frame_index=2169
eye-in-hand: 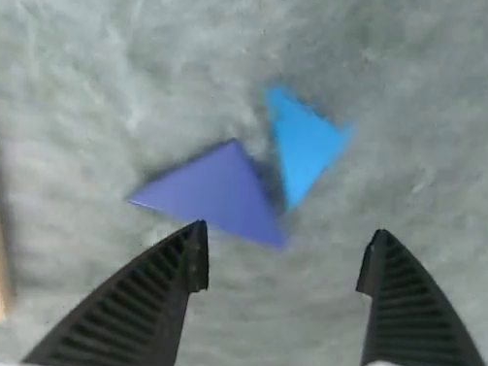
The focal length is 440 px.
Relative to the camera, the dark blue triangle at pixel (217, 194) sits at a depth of seventeen centimetres.
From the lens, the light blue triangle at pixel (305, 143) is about sixteen centimetres away.
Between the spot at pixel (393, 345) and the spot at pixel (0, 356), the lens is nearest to the spot at pixel (393, 345).
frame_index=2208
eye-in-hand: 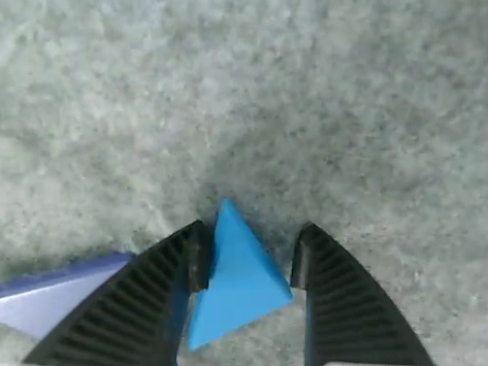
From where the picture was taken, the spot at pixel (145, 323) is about nine centimetres away.
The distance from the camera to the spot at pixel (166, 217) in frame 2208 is eleven centimetres.
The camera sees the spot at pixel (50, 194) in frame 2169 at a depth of seventeen centimetres.
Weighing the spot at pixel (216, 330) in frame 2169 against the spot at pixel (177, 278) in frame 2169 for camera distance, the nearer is the spot at pixel (177, 278) in frame 2169.
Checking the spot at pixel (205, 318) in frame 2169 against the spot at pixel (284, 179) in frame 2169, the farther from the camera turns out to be the spot at pixel (205, 318) in frame 2169.
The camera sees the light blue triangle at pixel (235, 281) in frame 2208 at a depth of twelve centimetres.
